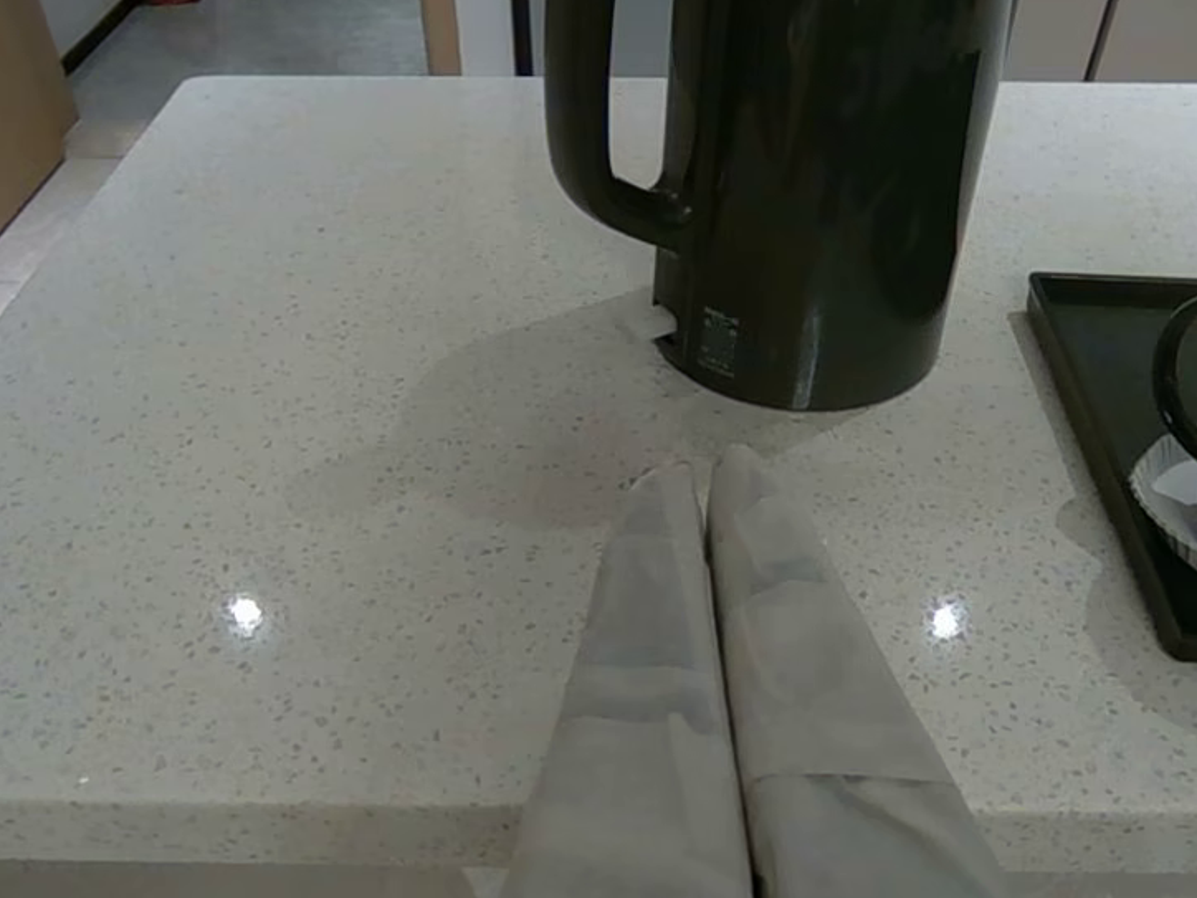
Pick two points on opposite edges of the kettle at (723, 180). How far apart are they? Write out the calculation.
Actual size ≈ 17.1 cm
Opposite edges: (556, 180), (976, 180)
Size in the image = 976 - 556 = 420 px
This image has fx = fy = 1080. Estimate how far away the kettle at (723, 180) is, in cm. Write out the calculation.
Distance = focal length * actual size / size in the image = 1080 * 17.1 / 420 = 44.0 cm
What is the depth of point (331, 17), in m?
3.565
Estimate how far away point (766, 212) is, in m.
0.428
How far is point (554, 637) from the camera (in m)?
0.386
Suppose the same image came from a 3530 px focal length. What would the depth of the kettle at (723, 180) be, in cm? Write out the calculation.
Distance = focal length * actual size / size in the image = 3530 * 17.1 / 420 = 143.7 cm
